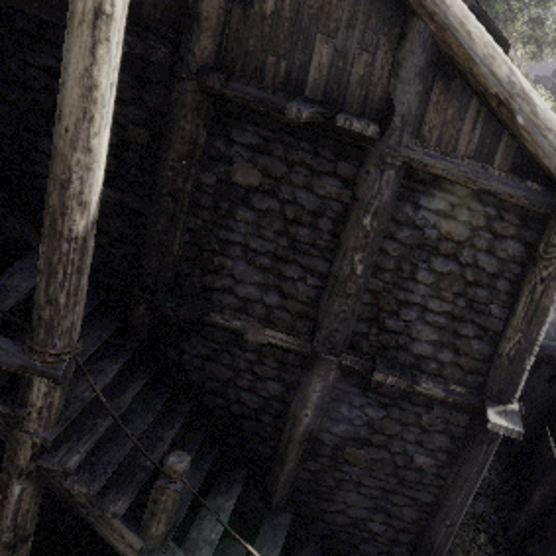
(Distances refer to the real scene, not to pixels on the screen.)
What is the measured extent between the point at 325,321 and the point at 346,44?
338cm

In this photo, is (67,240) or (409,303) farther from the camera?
(409,303)

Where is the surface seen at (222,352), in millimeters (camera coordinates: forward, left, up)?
(8859, 668, -1027)

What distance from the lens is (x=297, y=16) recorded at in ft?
23.6

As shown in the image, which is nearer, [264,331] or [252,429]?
[264,331]

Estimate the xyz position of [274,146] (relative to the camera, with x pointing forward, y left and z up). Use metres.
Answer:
(7.78, -0.02, 1.58)

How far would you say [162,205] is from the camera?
8.20m

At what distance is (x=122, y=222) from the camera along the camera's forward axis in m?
8.54

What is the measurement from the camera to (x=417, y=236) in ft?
25.3

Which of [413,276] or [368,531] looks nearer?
[413,276]

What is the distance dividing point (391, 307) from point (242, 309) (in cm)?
198

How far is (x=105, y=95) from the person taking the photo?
18.9 ft

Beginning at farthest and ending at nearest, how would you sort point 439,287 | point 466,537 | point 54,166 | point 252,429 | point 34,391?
point 466,537 > point 252,429 > point 439,287 > point 34,391 > point 54,166

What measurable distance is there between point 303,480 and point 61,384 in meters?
4.05

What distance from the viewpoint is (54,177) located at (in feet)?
19.8

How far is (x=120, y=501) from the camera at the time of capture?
24.0 feet

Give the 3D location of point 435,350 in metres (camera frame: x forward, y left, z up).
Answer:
(8.18, -2.14, -0.98)

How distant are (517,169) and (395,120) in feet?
5.23

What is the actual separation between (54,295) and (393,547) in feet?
21.0

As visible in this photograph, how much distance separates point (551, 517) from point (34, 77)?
36.3 feet

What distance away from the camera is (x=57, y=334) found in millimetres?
6589

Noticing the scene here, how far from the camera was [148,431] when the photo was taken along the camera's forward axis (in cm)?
845

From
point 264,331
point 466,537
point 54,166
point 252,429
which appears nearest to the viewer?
point 54,166
